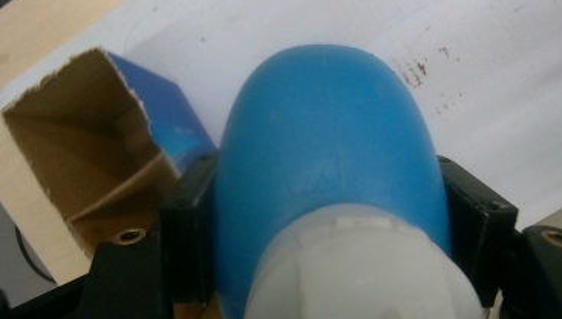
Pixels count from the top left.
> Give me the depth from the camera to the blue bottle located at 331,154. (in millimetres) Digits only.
74
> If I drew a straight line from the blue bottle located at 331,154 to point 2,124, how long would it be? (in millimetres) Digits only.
529
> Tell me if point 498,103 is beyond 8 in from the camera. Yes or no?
Yes.
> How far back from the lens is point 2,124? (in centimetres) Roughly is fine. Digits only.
44
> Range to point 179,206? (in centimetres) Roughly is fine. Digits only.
7
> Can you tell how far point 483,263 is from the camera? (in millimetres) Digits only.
76
